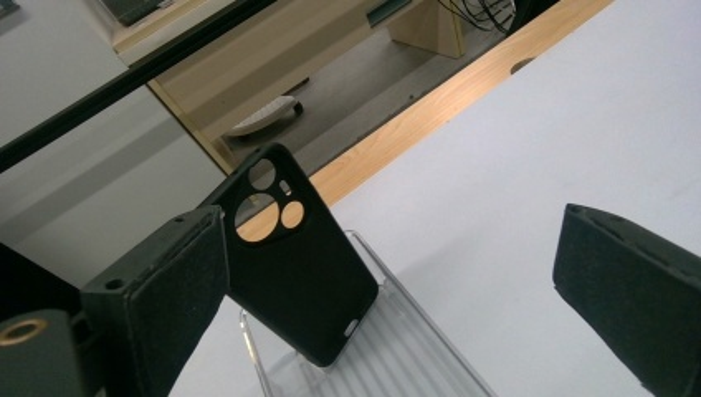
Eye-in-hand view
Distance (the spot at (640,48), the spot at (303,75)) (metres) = 1.175
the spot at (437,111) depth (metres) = 0.470
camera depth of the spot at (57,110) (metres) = 1.042
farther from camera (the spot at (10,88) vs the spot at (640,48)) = spot at (10,88)
